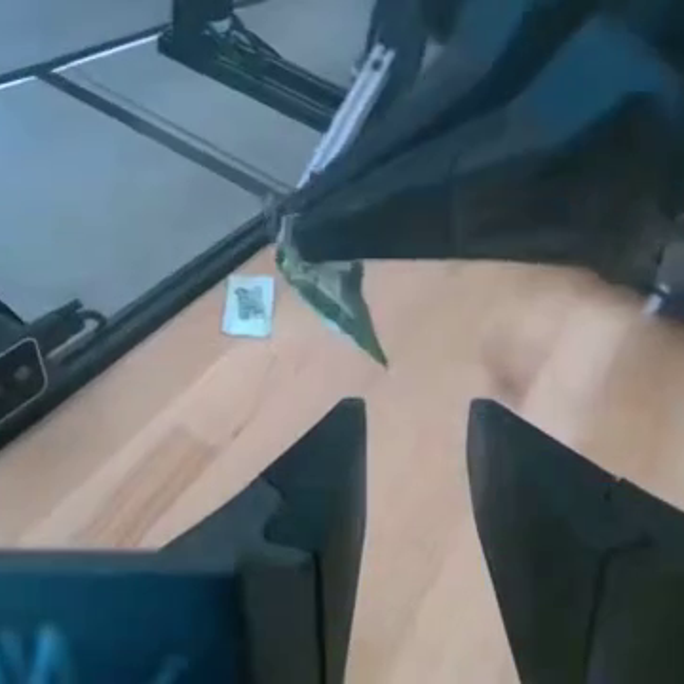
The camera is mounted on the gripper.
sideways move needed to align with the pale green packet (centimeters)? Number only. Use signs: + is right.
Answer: -1.7
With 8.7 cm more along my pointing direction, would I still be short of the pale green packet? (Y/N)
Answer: N
